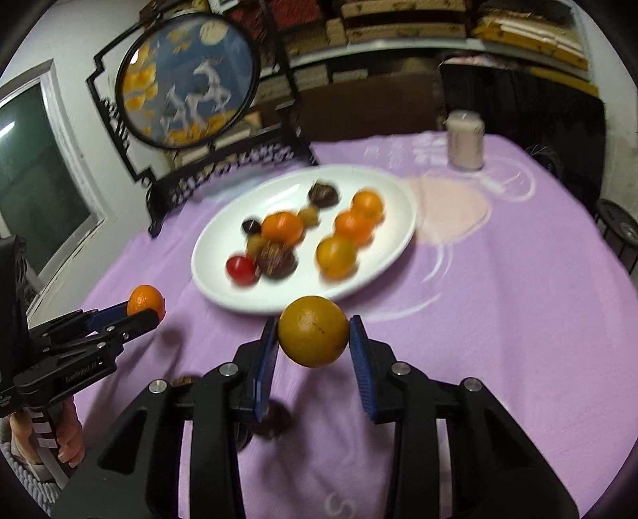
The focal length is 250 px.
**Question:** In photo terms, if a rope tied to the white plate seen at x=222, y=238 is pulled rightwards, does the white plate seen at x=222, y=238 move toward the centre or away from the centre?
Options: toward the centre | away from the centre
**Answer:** toward the centre

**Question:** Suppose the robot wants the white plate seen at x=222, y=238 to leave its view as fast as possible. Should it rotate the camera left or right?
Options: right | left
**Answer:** right

